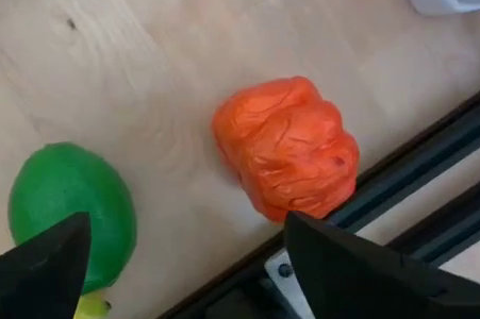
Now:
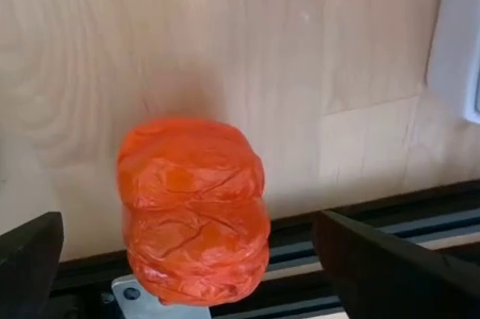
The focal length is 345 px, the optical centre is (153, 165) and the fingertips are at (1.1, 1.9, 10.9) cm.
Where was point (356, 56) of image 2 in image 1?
[354, 18]
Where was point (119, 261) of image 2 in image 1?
[263, 250]
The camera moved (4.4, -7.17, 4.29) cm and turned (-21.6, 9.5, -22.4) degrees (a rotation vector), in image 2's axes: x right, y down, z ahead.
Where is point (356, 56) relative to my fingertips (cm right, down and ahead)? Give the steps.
Same point in image 1: (354, 18)
Lens distortion: small
With the camera's turn undone = (354, 18) rotated by (21.6, -9.5, 22.4) degrees = (386, -45)
Disparity in y = -45 − 56 = -101 px
Pixels from centre = -45 − 165 = -210 px
Depth = (focal length × move down − pixels from centre × move ahead) / disparity = (345 × (-7.17) − (-210) × 4.29) / (-101) = (-2473.65 − (-900.9)) / (-101) = -1572.75 / (-101) = 15.6 cm
Right of the camera = (x − centre x) × depth / focal length = (356 − 153) × 15.6 / 345 = 9.2 cm
Down from the camera = (y − centre y) × depth / focal length = (56 − 165) × 15.6 / 345 = -4.9 cm
From the fingertips = (right, down, depth) − fingertips = (9.2, -4.9, 15.6) − (1.1, 1.9, 10.9) = (8.1, -6.8, 4.7) cm
Between the fingers? no
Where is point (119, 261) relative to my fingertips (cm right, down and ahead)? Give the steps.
Same point in image 1: (263, 250)
Lens distortion: small
With the camera's turn undone = (263, 250) rotated by (21.6, -9.5, 22.4) degrees = (187, 143)
Disparity in y = 143 − 261 = -118 px
Pixels from centre = 143 − 165 = -22 px
Depth = (focal length × move down − pixels from centre × move ahead) / disparity = (345 × (-7.17) − (-22) × 4.29) / (-118) = (-2473.65 − (-94.38)) / (-118) = -2379.27 / (-118) = 20.2 cm
Right of the camera = (x − centre x) × depth / focal length = (119 − 153) × 20.2 / 345 = -2.0 cm
Down from the camera = (y − centre y) × depth / focal length = (261 − 165) × 20.2 / 345 = 5.6 cm
From the fingertips = (right, down, depth) − fingertips = (-2.0, 5.6, 20.2) − (1.1, 1.9, 10.9) = (-3.1, 3.7, 9.3) cm
Between the fingers? no
